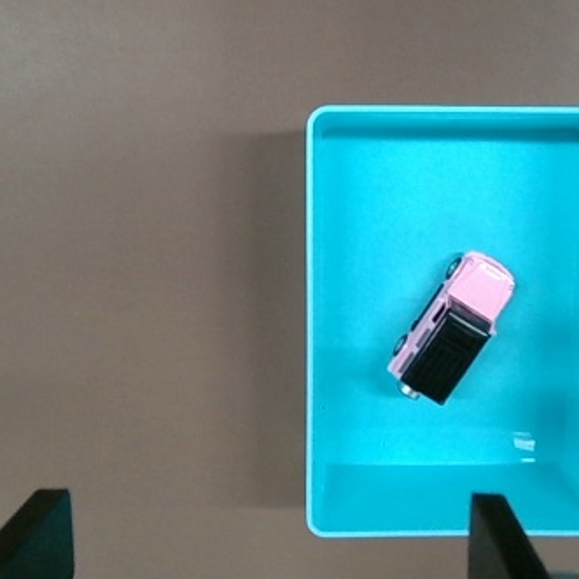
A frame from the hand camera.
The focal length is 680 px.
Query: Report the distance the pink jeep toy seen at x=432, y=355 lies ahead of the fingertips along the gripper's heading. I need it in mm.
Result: About 377 mm.
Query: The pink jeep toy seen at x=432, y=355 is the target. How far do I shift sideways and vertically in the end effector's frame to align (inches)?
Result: The sideways and vertical offset from the gripper's axis to the pink jeep toy seen at x=432, y=355 is 4.1 in to the right and 2.4 in down.
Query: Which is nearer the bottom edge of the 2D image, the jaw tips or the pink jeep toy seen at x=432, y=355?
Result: The jaw tips are closer to the bottom edge than the pink jeep toy seen at x=432, y=355.
